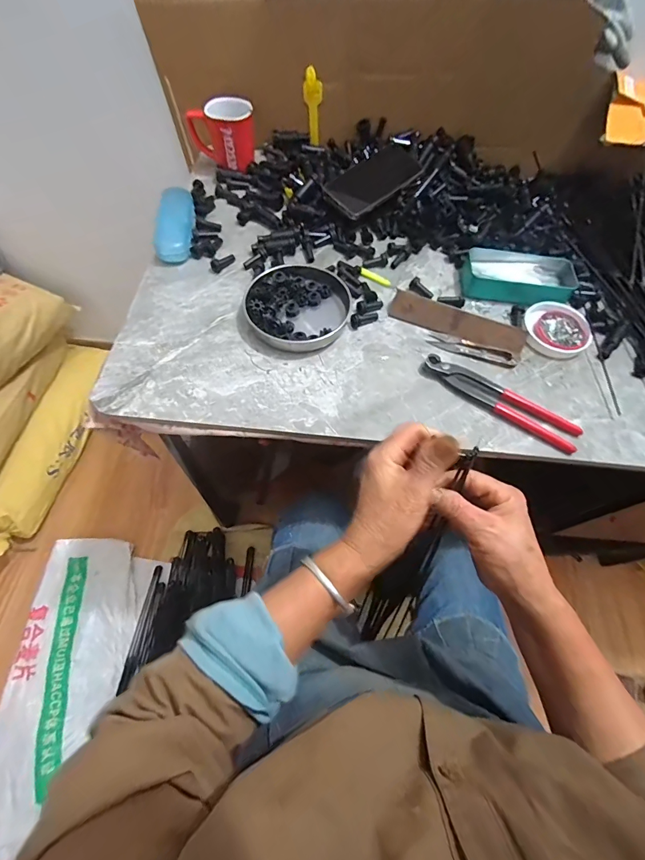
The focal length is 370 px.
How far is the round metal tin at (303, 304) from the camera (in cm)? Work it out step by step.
Opposite edges: (242, 309), (350, 309)
Physical span ~ 14.5 cm
Span in pixels = 350 - 242 = 108 px
Depth = focal length * physical span / span in pixels = 370 * 14.5 / 108 = 49.7 cm
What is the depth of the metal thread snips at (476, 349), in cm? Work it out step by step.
Opposite edges: (427, 338), (517, 363)
Physical span ~ 12.3 cm
Span in pixels = sqrt((517 - 427)**2 + (363 - 338)**2) = 93 px
Depth = focal length * physical span / span in pixels = 370 * 12.3 / 93 = 48.9 cm
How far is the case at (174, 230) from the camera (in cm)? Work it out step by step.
Opposite edges: (180, 187), (167, 264)
Physical span ~ 11.8 cm
Span in pixels = sqrt((180 - 167)**2 + (264 - 187)**2) = 78 px
Depth = focal length * physical span / span in pixels = 370 * 11.8 / 78 = 56.0 cm
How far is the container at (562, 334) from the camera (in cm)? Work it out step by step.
Opposite edges: (525, 329), (591, 330)
Physical span ~ 9.0 cm
Span in pixels = sqrt((591 - 525)**2 + (330 - 329)**2) = 66 px
Depth = focal length * physical span / span in pixels = 370 * 9.0 / 66 = 50.5 cm
